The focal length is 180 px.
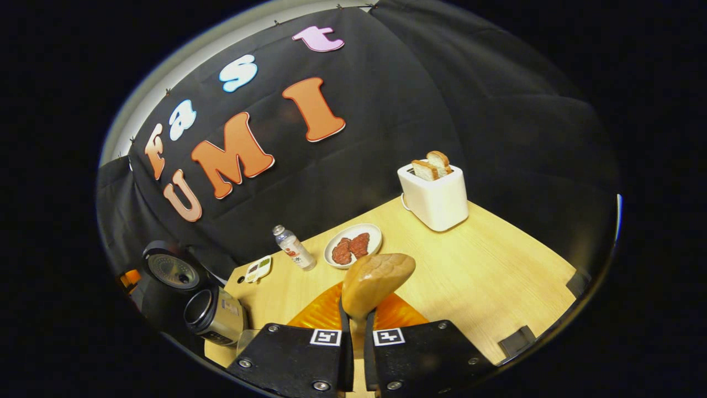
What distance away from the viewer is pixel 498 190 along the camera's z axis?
0.593m

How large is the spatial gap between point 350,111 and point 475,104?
0.511 meters

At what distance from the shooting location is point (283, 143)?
24.22 inches

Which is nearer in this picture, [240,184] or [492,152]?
[492,152]

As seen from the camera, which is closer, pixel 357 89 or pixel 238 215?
pixel 357 89

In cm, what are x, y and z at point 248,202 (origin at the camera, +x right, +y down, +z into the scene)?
(-47.9, -0.6, 69.3)

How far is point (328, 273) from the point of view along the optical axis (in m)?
0.489

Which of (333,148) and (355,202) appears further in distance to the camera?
(355,202)

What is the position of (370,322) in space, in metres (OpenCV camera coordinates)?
(0.009, 0.079, 0.081)

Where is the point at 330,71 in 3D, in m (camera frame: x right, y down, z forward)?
(-0.097, -0.595, 0.510)

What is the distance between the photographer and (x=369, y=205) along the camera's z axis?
77.1cm

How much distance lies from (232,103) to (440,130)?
0.913 meters

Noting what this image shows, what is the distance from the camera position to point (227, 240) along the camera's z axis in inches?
29.87

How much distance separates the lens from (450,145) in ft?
2.269

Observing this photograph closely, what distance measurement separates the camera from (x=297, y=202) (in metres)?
0.727

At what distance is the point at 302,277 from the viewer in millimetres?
518

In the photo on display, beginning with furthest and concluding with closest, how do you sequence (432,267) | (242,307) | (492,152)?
(492,152)
(242,307)
(432,267)

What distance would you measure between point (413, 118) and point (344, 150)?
328 millimetres

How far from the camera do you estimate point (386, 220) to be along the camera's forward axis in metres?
0.624

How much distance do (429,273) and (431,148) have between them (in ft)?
1.953

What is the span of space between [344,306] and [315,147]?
649 millimetres

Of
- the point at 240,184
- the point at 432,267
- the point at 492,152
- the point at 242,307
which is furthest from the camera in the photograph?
the point at 240,184

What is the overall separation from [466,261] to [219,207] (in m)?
0.980
